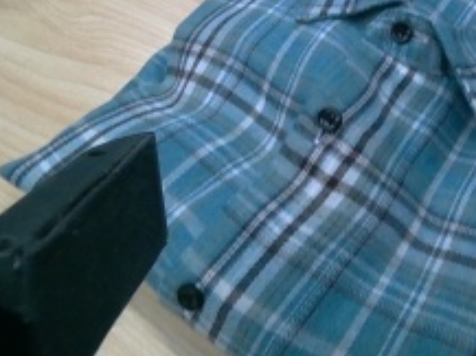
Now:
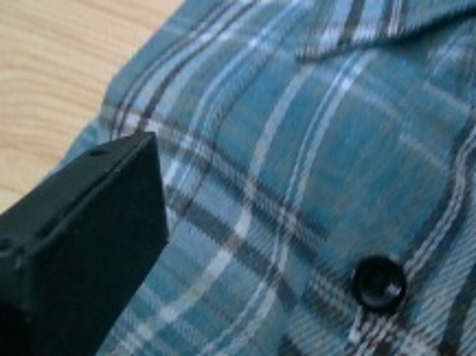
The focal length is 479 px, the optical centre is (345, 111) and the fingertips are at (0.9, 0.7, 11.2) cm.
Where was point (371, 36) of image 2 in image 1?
[338, 12]
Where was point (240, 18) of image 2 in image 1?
out of view
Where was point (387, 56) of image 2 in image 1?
[345, 23]
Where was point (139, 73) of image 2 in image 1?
[199, 22]
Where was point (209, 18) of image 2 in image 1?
out of view
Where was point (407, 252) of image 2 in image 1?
[344, 109]
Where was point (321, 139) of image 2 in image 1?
[307, 61]
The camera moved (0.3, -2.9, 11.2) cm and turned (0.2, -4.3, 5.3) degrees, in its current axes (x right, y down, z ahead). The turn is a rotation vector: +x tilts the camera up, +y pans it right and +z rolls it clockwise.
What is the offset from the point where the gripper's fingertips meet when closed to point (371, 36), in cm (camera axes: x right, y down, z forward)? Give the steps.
Same point in image 1: (338, 12)
Lens distortion: small
Without the rotation = (338, 12) rotated by (-0.2, 4.3, -5.3) degrees = (365, 13)
Disparity in y = 13 - 36 = -23 px
Pixels from centre = 13 - 111 = -98 px
Depth = (focal length · move down - pixels from centre · move ahead) / disparity = (479 · (-2.9) - (-98) · 11.2) / (-23) = (-1389.1 - (-1097.6)) / (-23) = -291.5 / (-23) = 12.7 cm
Right of the camera = (x - centre x) · depth / focal length = (371 - 345) · 12.7 / 479 = 0.7 cm
Down from the camera = (y - centre y) · depth / focal length = (36 - 111) · 12.7 / 479 = -2.0 cm
Offset = (right, down, depth) - fingertips = (0.7, -2.0, 12.7) - (0.9, 0.7, 11.2) = (-0.2, -2.7, 1.5) cm
Between the fingers? no
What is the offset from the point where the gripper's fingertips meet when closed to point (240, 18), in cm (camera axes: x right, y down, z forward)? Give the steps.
Same point in image 1: out of view, so can't triangulate
Depth by eye ≈ 16.0 cm
Right of the camera = (x - centre x) · depth / focal length = (240 - 345) · 16.0 / 479 = -3.5 cm
Down from the camera = (y - centre y) · depth / focal length = (18 - 111) · 16.0 / 479 = -3.1 cm
Offset = (right, down, depth) - fingertips = (-3.5, -3.1, 16.0) - (0.9, 0.7, 11.2) = (-4.4, -3.8, 4.8) cm
Between the fingers? no
